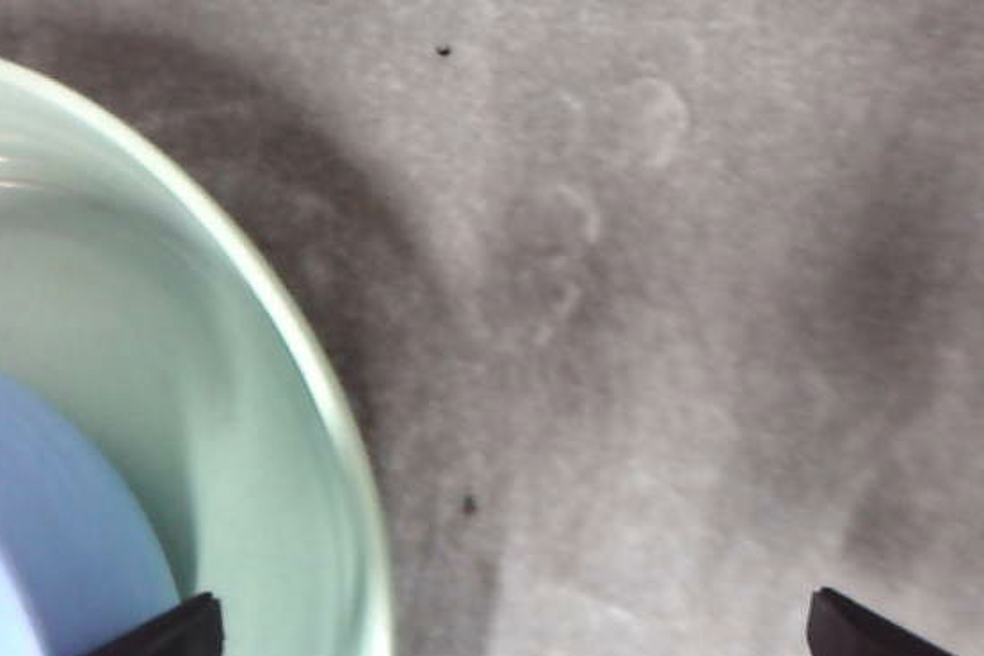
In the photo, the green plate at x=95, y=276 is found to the left of the gripper.
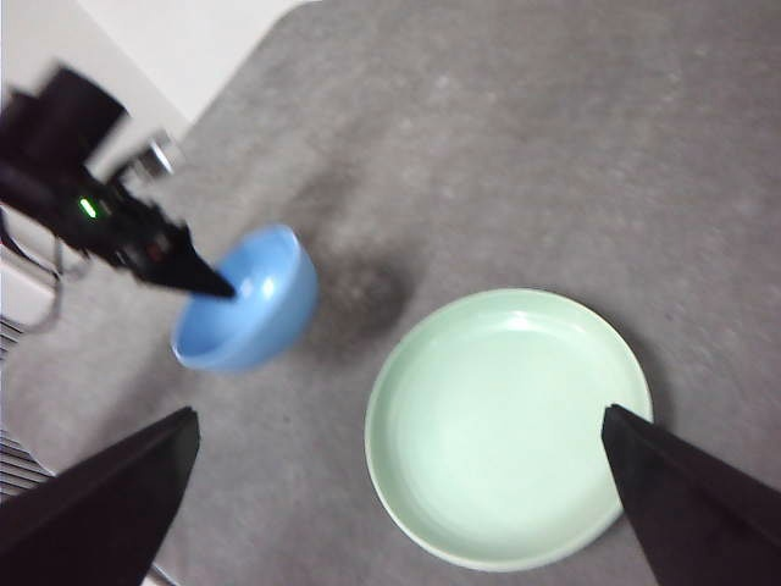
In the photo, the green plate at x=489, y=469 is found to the right of the gripper.
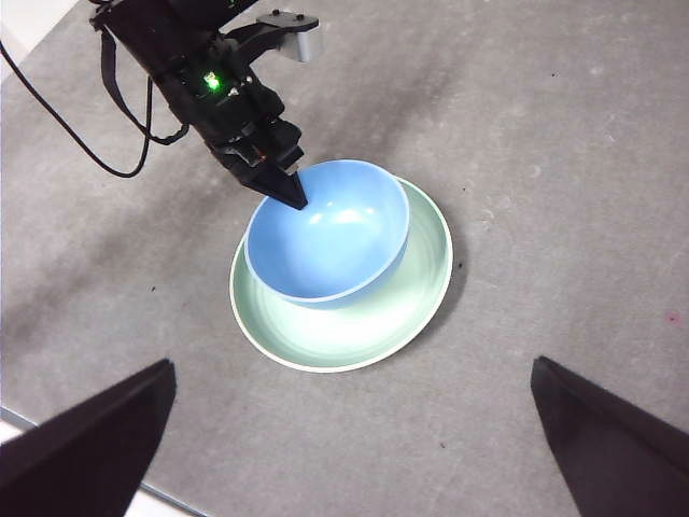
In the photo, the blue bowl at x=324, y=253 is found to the left of the gripper.
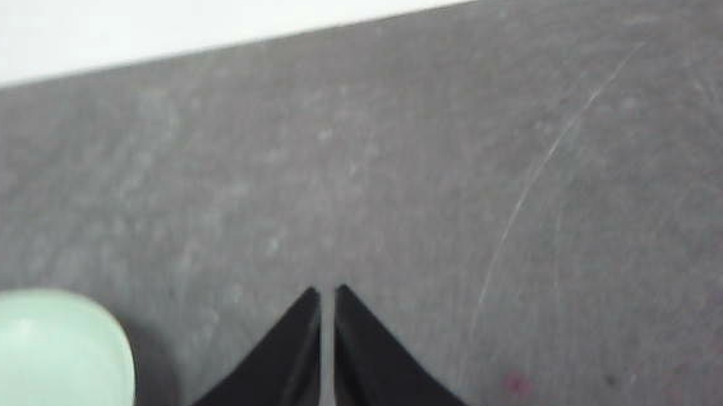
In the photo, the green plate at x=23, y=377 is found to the left of the gripper.
